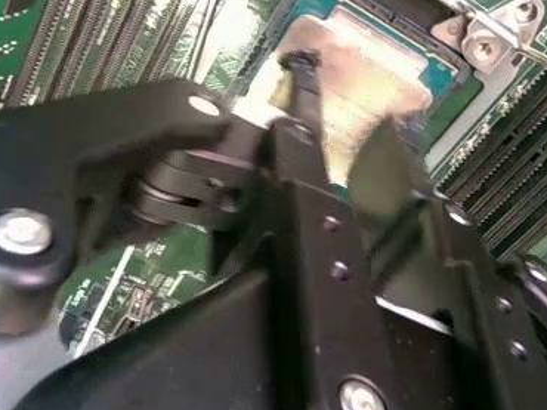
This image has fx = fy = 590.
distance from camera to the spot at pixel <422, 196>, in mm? Looks like 123 mm.
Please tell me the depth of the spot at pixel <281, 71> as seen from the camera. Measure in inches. Looks like 6 in.
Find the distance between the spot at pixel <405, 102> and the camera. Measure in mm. Depth: 153 mm.
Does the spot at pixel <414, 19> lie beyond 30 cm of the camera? no
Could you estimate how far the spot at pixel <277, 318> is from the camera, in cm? Around 8 cm.
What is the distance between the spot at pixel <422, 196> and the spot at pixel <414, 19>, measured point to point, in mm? About 50 mm apart.
